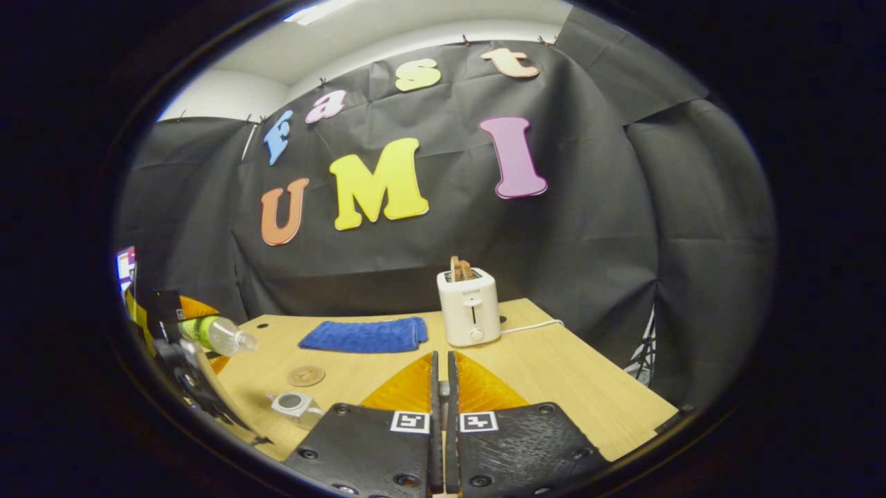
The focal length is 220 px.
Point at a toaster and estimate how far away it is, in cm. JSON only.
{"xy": [468, 298], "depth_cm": 43.1}
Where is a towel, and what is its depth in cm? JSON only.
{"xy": [392, 336], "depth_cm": 51.9}
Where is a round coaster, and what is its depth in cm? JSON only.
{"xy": [309, 374], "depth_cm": 34.1}
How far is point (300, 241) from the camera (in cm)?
74.1
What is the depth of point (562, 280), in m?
0.582
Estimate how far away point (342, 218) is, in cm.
71.5
